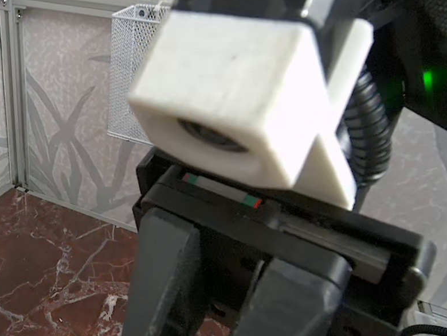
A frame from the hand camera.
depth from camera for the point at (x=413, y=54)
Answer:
The depth is 202 millimeters.
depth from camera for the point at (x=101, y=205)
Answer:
The depth is 824 millimeters.
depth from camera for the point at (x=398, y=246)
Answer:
The depth is 137 millimeters.
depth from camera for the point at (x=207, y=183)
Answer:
The depth is 150 millimeters.
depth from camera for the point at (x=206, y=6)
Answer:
The depth is 81 millimeters.
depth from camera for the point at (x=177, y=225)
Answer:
The depth is 138 millimeters.
